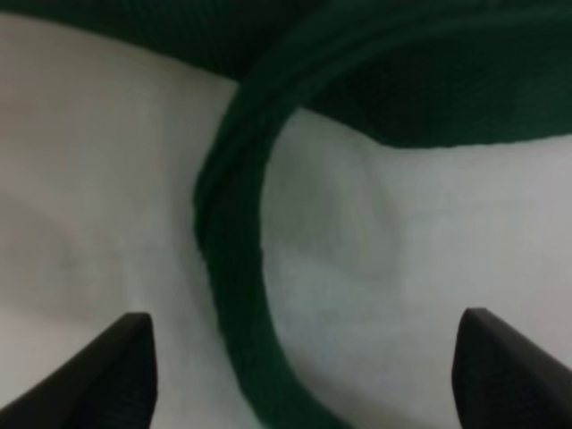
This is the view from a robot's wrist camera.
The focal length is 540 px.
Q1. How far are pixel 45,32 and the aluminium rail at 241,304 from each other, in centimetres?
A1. Aluminium rail not found.

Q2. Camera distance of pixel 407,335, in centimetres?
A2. 16.7 centimetres.

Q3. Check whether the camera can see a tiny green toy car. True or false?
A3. False.

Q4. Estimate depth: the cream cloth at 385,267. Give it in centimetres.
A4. 16.1 centimetres.

